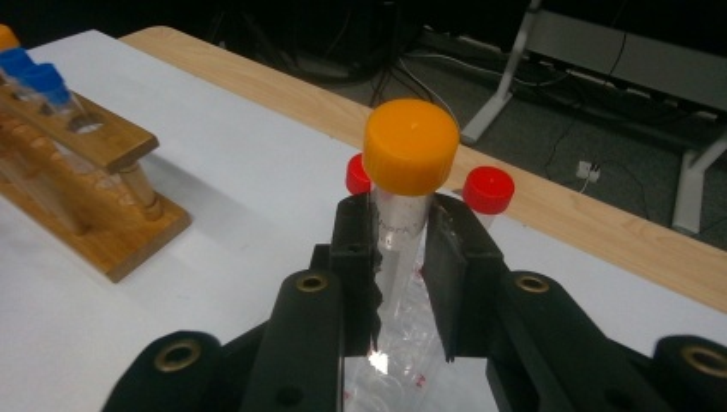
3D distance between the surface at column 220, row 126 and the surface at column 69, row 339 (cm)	23
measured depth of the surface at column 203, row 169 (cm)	34
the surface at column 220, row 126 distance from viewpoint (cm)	38
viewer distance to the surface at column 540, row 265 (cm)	29
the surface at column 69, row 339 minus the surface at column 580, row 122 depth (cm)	-134
